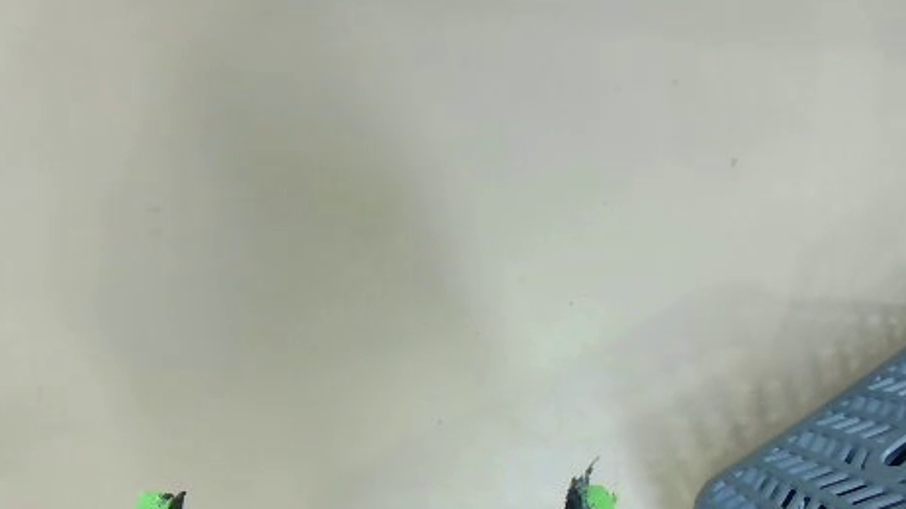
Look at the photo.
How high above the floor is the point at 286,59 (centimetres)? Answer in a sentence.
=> Its height is 0.0cm.
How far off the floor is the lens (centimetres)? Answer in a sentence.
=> The camera is at 28.9cm.
